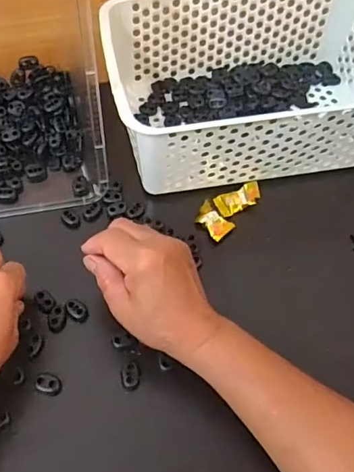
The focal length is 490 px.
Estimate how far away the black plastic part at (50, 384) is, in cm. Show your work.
Opposite edges: (34, 384), (62, 384)
Actual size ≈ 2.2 cm
Size in pixels = 62 - 34 = 28 px
Distance from the camera = focal length × actual size / size in pixels = 490 × 2.2 / 28 = 38.5 cm
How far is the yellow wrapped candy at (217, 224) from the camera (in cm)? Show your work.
Opposite edges: (200, 207), (228, 234)
Actual size ≈ 3.9 cm
Size in pixels = √((228 - 200)² + (234 - 207)²) = 39 px
Distance from the camera = focal length × actual size / size in pixels = 490 × 3.9 / 39 = 49.0 cm
